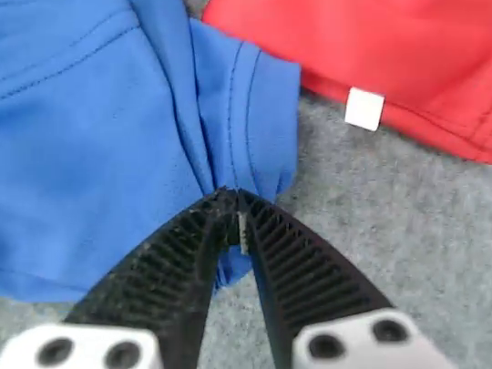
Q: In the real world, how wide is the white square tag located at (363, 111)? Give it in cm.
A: Roughly 1.5 cm.
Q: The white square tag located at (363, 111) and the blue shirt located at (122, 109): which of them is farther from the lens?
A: The white square tag.
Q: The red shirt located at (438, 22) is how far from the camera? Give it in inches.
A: Roughly 6.5 in.
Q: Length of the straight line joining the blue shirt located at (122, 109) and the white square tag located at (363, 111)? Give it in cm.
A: Roughly 9.4 cm.
